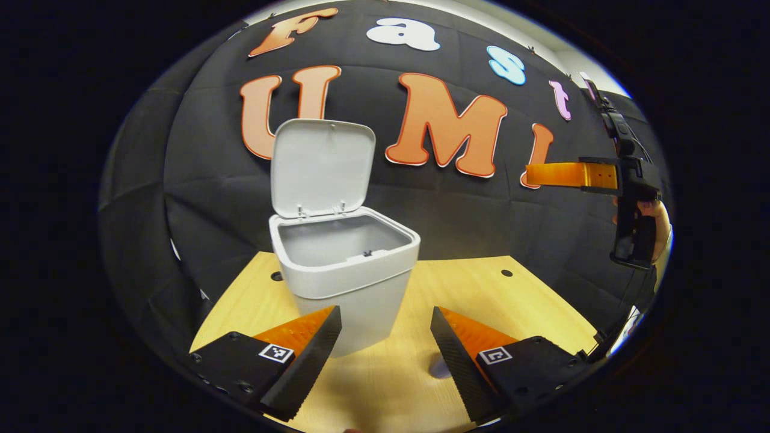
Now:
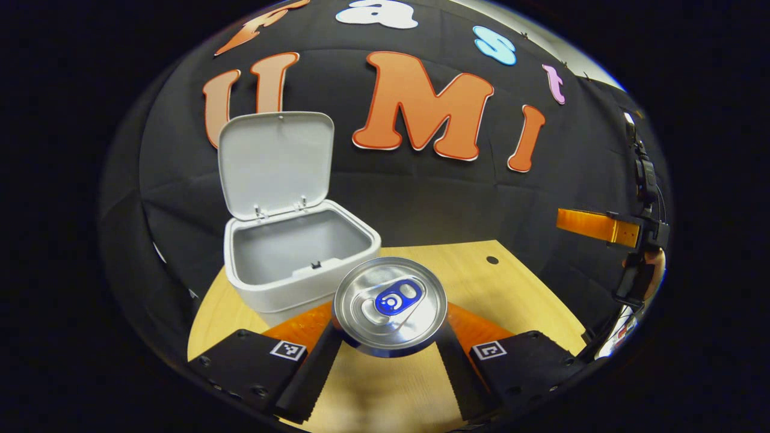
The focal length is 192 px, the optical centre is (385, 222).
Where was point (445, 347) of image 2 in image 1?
on the gripper
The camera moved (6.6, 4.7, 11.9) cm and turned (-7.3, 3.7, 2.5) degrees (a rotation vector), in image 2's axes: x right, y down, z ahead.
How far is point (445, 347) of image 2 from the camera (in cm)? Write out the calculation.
Same point in image 1: it moves with the camera, so can't triangulate
Depth by eye: about 8.7 cm
